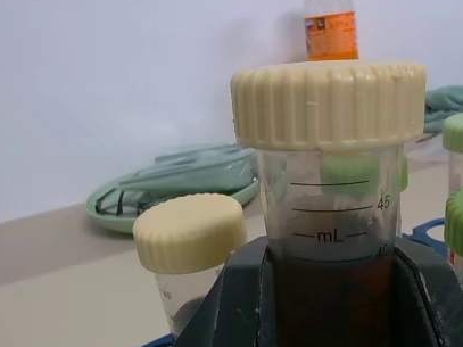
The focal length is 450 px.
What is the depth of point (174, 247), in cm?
14.0
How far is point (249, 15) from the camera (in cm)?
56.6
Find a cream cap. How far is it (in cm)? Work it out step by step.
Location: (189, 233)
Opposite edges: (136, 247), (243, 220)
Span in the image = sqrt((243 - 136)**2 + (247 - 220)**2) = 110 px
Actual span ~ 3.7 cm
Distance from the camera = focal length * actual span / span in the image = 450 * 3.7 / 110 = 15.1 cm
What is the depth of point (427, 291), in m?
0.07
